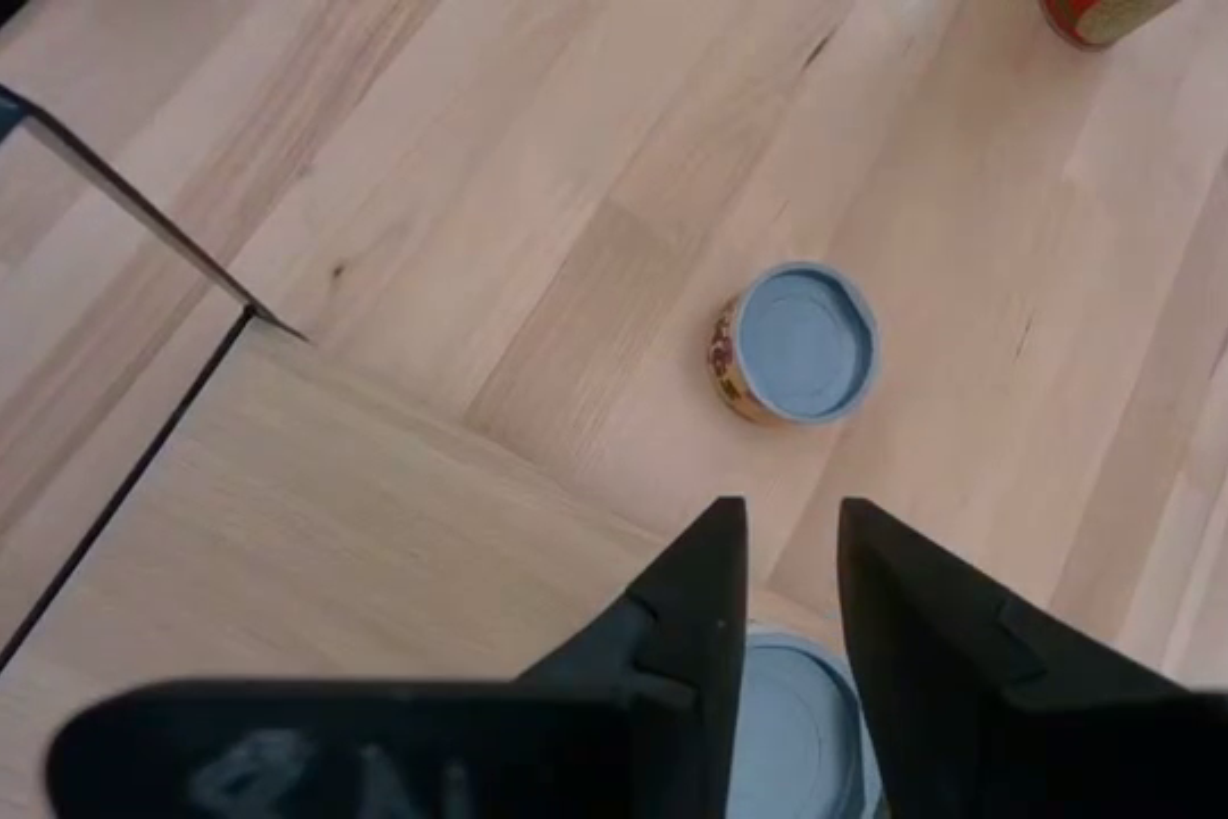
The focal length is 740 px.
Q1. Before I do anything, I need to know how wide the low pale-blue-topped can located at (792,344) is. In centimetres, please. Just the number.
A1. 7

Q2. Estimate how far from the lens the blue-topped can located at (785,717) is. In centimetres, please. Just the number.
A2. 17

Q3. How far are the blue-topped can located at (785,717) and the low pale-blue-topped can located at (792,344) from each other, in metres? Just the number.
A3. 0.16

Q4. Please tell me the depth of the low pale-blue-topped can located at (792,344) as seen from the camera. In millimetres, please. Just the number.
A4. 296

